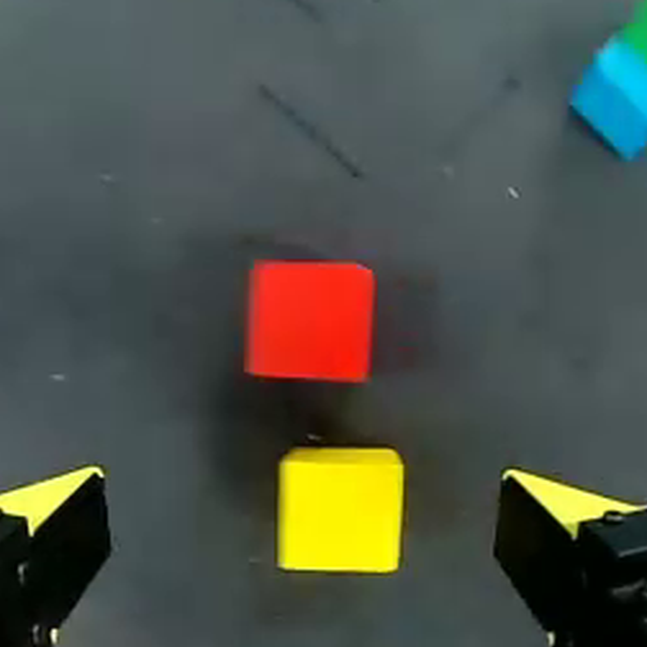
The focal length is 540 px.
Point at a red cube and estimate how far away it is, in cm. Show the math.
Position in the image: (309, 319)
Endpoints: (248, 318), (371, 323)
Span in pixels = √((371 − 248)² + (323 − 318)²) = 123 px
Real span ≈ 3.2 cm
Depth = focal length × real span ÷ span in pixels = 540 × 3.2 ÷ 123 = 14.0 cm
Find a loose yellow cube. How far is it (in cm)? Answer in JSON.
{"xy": [340, 509], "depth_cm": 13.0}
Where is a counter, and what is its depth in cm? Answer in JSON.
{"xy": [96, 39], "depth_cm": 19.9}
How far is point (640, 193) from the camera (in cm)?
16.0
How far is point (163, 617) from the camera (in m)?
0.16
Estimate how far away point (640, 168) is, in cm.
16.2
